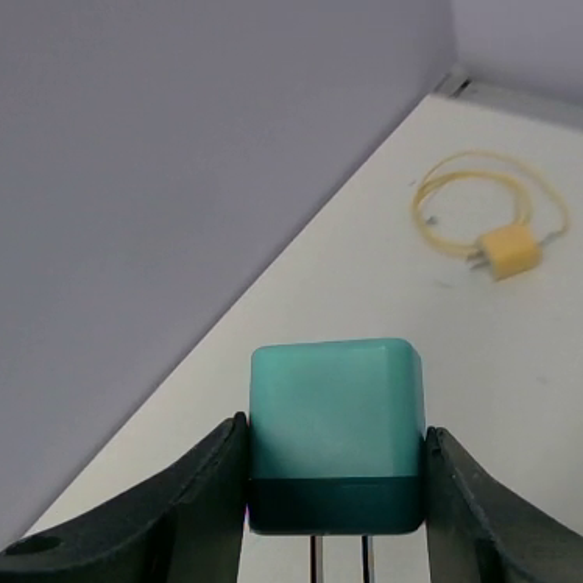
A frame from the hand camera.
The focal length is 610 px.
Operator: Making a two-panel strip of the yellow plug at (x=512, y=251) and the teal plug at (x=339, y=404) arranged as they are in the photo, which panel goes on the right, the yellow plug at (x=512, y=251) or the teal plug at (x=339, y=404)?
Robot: the yellow plug
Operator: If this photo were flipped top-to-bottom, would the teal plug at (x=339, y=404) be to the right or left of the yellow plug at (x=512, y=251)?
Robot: left
